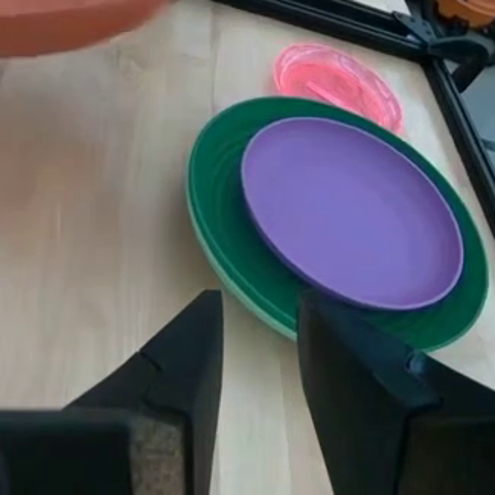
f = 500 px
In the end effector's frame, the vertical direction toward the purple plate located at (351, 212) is down.
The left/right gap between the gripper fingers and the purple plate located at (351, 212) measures 10.9 cm to the right.
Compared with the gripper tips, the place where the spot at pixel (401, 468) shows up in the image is lower.
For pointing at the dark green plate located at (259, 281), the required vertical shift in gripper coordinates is down.
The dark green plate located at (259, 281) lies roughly 21.6 cm from the fingertips.
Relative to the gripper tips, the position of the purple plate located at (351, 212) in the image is higher.
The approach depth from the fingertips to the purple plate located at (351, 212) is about 29.8 cm.
